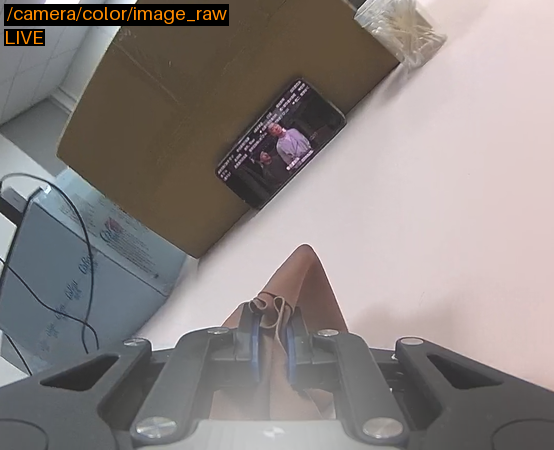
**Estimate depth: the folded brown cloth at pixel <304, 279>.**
~14.1cm.

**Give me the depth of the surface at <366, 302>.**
~21.4cm.

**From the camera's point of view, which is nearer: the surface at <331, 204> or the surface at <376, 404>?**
The surface at <376, 404>.

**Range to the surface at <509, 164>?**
~17.8cm.

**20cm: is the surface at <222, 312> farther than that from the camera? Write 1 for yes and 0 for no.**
1

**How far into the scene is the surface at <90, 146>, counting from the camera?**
~51.0cm.

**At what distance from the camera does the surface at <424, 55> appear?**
~35.1cm.

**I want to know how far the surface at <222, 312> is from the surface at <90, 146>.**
~32.0cm.

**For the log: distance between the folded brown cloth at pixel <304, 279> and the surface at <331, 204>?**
~20.3cm.

